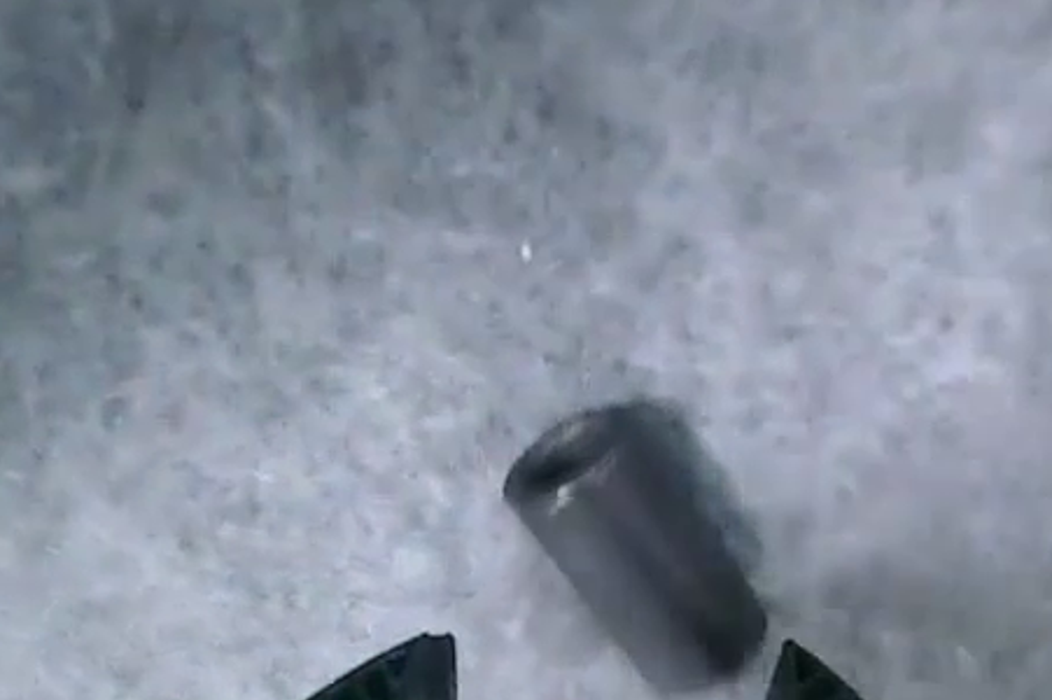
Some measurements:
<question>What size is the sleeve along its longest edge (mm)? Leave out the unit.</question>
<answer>38</answer>
